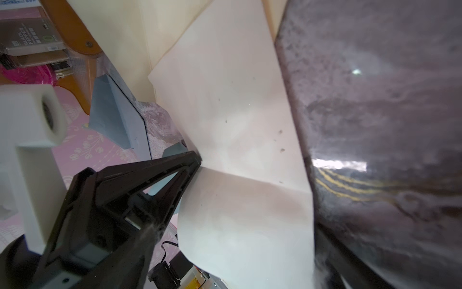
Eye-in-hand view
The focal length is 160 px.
[request] In the wrist camera image, what side-to-side and up-down translation aligns the tool tip with the paper at x=236, y=81?
[reply] 0.2 cm to the right; 7.6 cm up
